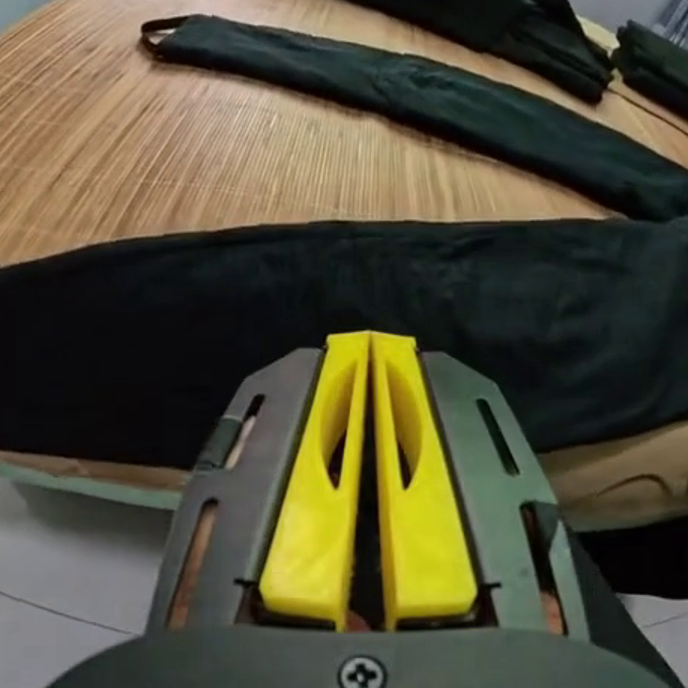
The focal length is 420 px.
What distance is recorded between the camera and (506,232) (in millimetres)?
334

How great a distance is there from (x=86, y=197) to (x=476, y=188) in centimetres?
39.0

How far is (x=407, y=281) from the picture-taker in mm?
295

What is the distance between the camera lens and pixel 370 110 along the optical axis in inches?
18.59

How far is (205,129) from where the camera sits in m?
0.392

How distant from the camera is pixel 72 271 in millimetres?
243

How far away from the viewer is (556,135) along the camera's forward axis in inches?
20.14

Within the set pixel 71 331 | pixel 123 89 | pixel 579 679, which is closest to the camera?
pixel 579 679

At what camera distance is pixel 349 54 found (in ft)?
1.702

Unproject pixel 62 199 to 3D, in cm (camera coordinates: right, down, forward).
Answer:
(-24.7, -12.6, 31.0)

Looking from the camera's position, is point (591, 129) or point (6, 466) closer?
point (6, 466)

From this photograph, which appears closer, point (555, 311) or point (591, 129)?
point (555, 311)

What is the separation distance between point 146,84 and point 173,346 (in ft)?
1.253

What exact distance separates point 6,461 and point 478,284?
0.388 m

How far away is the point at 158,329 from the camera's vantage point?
253mm

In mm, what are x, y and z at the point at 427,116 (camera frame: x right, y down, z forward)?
(101, -279, 468)

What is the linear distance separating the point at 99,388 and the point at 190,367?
65mm

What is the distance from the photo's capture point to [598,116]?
0.687 m

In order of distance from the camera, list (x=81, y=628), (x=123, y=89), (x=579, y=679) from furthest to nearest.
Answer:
(x=81, y=628), (x=123, y=89), (x=579, y=679)

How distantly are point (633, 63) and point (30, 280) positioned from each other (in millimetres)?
1480

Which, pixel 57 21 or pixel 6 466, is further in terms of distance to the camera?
pixel 57 21

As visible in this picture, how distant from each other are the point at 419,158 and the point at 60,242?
1.203 ft

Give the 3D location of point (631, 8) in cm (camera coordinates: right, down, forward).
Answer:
(183.1, -217.6, 180.0)
